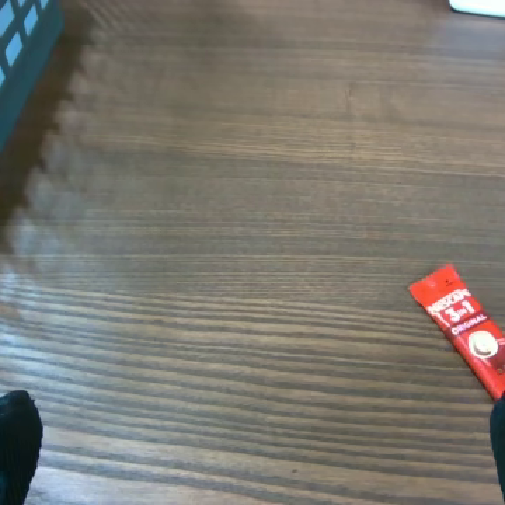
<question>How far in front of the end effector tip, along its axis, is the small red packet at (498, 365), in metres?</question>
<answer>0.136m.</answer>
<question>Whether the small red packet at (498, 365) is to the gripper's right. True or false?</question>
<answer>True.</answer>
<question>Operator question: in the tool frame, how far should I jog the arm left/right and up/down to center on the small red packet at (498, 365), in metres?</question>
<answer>0.134m to the right, 0.101m down.</answer>
